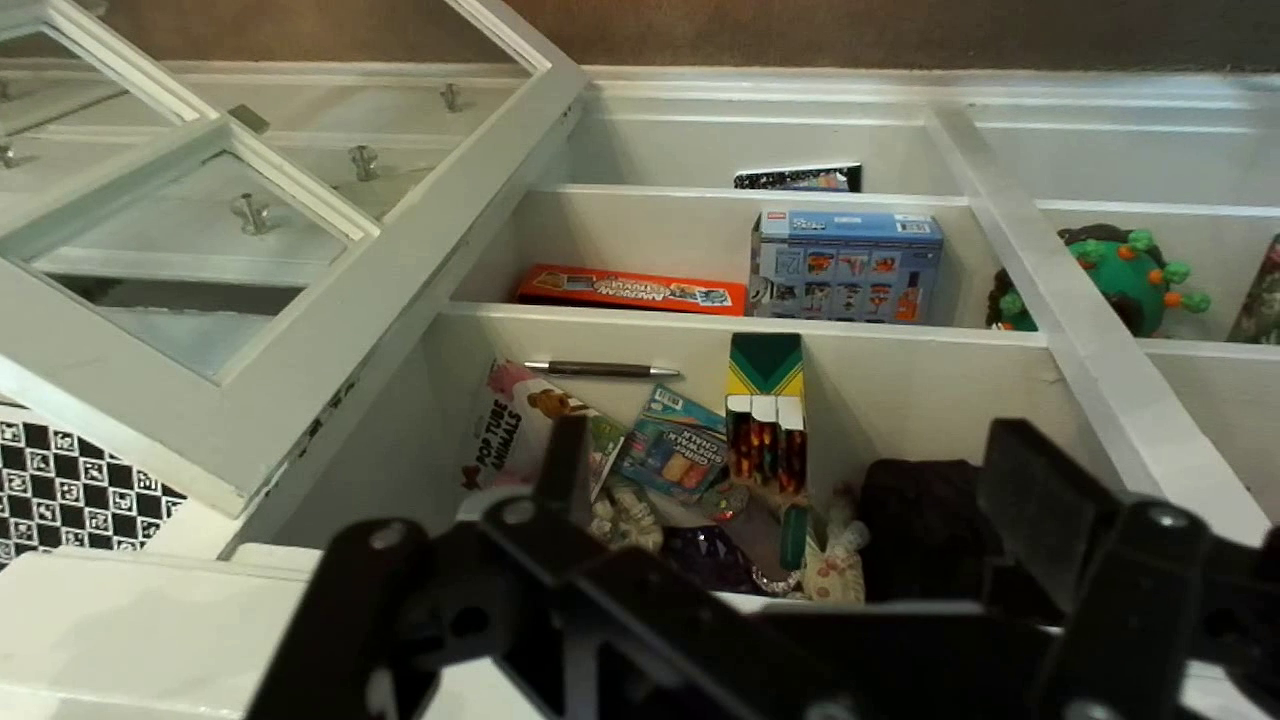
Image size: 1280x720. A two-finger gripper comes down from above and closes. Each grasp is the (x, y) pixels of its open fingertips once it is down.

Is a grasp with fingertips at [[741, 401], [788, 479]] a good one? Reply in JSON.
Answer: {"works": false, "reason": "too_narrow"}

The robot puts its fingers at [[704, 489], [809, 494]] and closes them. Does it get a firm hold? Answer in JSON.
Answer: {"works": false, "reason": "slips"}

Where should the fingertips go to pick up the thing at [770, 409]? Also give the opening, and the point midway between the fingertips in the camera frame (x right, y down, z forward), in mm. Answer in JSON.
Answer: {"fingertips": [[716, 431], [817, 436]], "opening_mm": 74, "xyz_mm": [90, 53, 548]}

